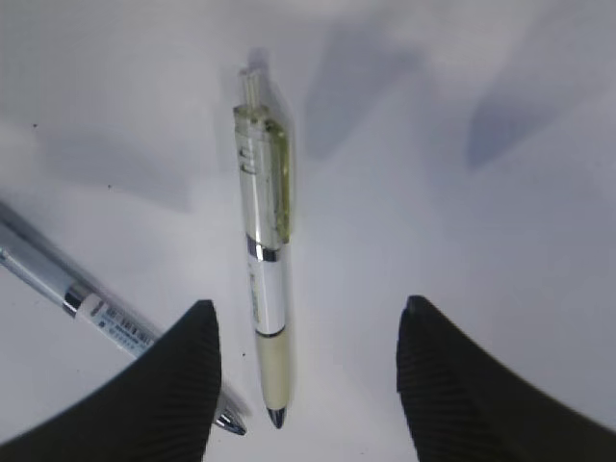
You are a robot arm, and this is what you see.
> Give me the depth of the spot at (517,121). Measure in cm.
14.4 centimeters.
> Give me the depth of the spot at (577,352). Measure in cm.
18.4 centimeters.
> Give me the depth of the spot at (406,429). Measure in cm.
21.2 centimeters.
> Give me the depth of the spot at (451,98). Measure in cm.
14.2 centimeters.
